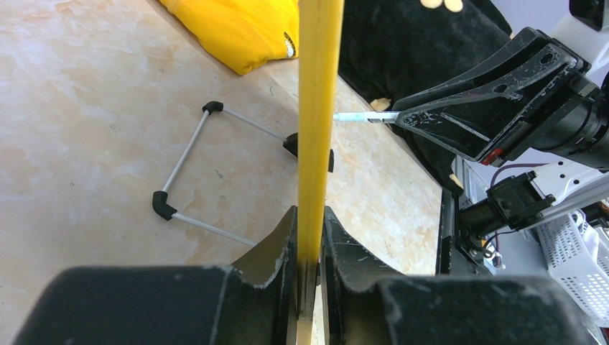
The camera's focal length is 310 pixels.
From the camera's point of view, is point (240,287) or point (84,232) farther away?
point (84,232)

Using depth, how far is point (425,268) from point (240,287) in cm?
46.5

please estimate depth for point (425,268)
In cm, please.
45.1

